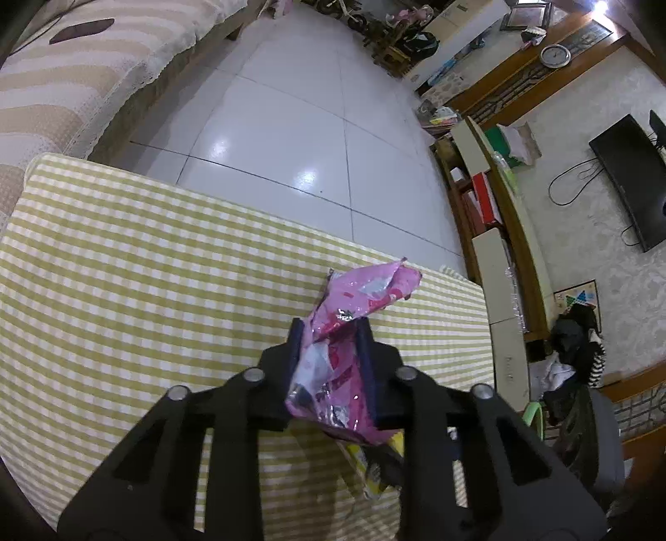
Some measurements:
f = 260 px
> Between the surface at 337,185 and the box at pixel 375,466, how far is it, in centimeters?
approx 91.9 centimeters
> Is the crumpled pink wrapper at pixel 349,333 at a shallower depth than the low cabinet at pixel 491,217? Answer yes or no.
Yes
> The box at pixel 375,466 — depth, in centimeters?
Around 11.5 centimeters.
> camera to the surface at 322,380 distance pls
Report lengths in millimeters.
About 95 millimeters from the camera.
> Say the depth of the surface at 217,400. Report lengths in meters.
The camera is 0.063 meters from the surface at 217,400.
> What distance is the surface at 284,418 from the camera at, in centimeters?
Roughly 6.3 centimeters from the viewpoint.
